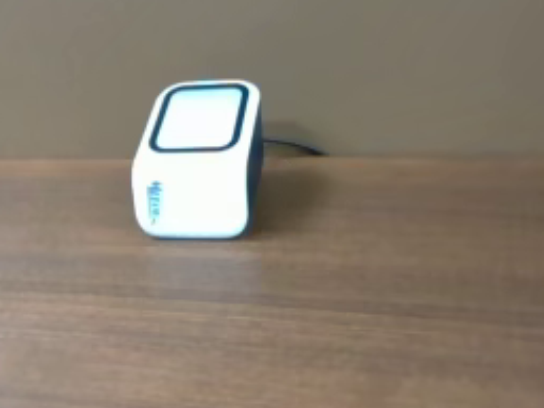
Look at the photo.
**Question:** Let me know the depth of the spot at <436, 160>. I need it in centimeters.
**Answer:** 61.3 centimeters

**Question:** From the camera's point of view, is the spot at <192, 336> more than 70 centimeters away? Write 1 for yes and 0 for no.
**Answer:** 0

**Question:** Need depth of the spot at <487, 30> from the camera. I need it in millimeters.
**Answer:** 566 millimeters

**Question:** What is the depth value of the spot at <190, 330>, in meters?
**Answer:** 0.424 meters

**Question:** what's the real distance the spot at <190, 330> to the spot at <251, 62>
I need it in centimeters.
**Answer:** 28.3 centimeters

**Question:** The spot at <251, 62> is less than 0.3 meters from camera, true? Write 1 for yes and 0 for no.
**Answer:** 0

